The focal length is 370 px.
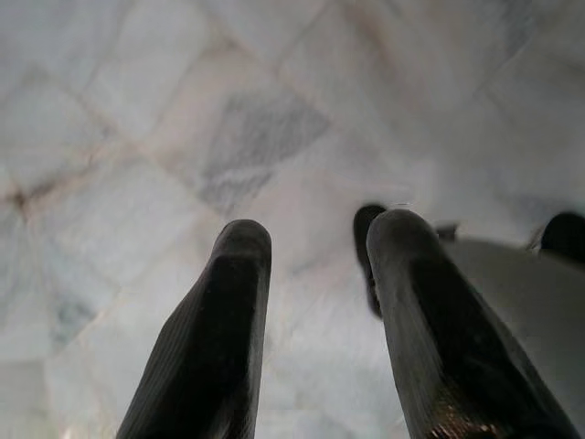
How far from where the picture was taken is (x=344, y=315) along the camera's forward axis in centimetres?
64.7

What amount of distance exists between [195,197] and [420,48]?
452 mm

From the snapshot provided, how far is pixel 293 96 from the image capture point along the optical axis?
62.6 cm

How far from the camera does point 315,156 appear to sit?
2.069 ft

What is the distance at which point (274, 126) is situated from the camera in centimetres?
63.3

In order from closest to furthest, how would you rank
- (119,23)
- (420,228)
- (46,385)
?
1. (420,228)
2. (119,23)
3. (46,385)

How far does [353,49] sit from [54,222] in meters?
0.624

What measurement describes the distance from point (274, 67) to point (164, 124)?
0.716 feet

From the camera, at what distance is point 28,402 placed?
73.7 cm

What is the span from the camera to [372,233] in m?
0.105

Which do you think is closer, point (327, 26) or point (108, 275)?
point (327, 26)

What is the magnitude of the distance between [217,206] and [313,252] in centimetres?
18.7

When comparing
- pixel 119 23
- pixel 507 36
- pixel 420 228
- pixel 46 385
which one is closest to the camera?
pixel 420 228

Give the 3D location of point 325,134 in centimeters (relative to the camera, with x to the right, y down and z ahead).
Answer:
(4.8, -14.3, 62.6)

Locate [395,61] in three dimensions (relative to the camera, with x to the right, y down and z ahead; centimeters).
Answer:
(16.0, -25.8, 60.6)

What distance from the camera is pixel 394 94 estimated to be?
61.0 centimetres

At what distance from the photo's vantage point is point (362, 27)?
60.6 cm

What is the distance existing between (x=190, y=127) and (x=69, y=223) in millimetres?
296

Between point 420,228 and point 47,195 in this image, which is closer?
point 420,228

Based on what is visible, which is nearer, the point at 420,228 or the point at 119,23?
the point at 420,228

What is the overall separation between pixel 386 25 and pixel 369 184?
10.21 inches

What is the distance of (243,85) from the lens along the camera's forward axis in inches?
24.90

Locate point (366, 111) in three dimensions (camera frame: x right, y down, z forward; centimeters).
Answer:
(11.4, -18.0, 61.6)
